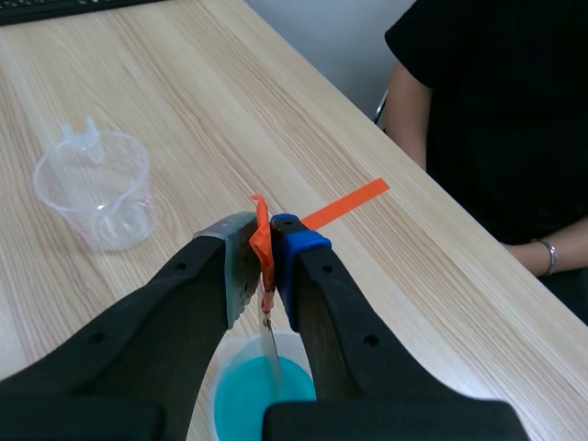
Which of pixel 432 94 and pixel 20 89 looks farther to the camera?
pixel 432 94

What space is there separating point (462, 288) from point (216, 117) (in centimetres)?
37.3

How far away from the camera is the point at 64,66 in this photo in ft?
1.620

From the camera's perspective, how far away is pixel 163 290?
0.252ft

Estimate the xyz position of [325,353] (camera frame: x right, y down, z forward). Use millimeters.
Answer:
(6, 29, 76)

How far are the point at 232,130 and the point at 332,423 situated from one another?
1.516ft

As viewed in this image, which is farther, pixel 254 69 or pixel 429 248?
pixel 254 69

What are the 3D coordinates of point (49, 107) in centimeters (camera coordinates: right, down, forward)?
(-31.8, -14.1, 45.0)

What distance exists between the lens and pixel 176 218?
0.393m

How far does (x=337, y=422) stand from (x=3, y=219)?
44.5 cm

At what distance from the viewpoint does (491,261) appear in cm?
42.1

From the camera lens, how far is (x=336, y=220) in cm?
42.1

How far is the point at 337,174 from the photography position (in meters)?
0.460

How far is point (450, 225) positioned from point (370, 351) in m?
0.416

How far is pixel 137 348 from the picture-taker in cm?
6.5

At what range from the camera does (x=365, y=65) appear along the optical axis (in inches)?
35.16

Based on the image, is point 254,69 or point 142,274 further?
point 254,69

